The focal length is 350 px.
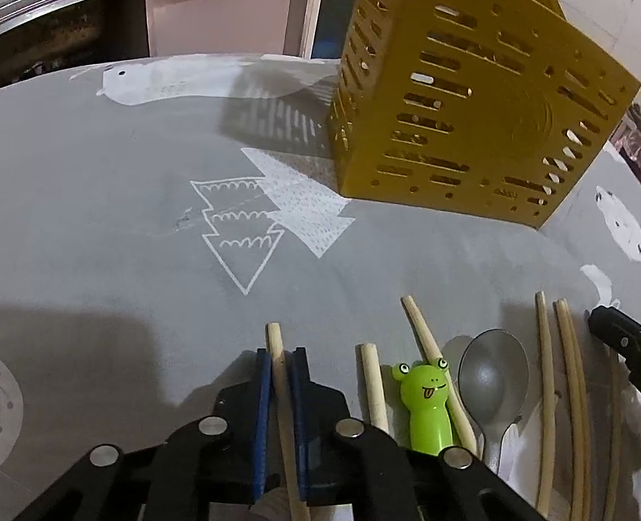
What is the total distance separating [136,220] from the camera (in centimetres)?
14.3

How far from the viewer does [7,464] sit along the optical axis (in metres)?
0.071

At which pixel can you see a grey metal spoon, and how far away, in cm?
[493,377], 12.6 cm

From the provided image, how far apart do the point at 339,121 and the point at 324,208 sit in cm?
5.6

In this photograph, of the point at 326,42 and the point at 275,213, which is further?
the point at 326,42

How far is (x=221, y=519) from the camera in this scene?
0.287 feet

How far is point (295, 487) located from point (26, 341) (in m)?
0.117

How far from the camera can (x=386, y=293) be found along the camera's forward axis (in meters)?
0.150

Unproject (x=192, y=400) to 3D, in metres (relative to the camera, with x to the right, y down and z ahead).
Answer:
(-0.043, 0.048, 0.108)

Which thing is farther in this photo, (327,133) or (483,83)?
(327,133)

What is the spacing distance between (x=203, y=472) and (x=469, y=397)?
0.107 metres

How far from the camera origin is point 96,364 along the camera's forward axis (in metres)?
0.105

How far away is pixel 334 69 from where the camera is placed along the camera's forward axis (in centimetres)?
25.3

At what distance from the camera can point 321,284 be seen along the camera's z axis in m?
0.146

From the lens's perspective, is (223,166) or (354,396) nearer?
(354,396)

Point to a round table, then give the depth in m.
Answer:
(81, 184), 0.147 m

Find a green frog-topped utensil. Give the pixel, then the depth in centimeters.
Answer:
(424, 404), 11.4 centimeters

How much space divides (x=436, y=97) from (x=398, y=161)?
0.129ft

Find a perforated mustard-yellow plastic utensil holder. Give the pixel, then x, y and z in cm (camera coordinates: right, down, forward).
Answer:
[466, 100], at (6.6, -7.1, 13.5)

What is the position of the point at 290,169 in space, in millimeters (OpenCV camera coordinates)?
(-15, -48, 182)

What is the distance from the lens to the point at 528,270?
182mm
